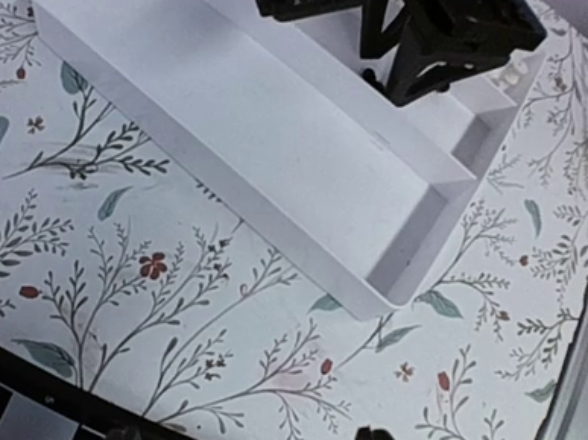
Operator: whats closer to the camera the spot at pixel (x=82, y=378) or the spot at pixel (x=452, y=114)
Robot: The spot at pixel (x=82, y=378) is nearer the lens.
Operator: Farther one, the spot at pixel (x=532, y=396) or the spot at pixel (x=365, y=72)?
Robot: The spot at pixel (x=365, y=72) sits farther back.
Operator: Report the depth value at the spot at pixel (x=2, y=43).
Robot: The spot at pixel (x=2, y=43) sits about 26.3cm away.
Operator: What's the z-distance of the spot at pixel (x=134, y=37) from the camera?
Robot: Roughly 29.0cm from the viewpoint.
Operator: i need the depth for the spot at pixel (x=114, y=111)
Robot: Roughly 27.0cm.
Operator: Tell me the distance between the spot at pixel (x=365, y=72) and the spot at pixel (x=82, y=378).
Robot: About 24.9cm.
